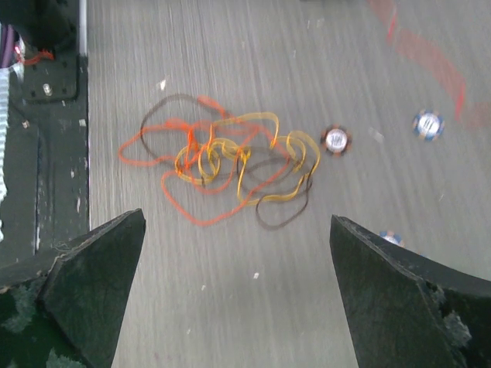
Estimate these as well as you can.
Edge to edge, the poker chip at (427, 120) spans 4.0 cm.
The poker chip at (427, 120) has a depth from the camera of 44.8 cm.
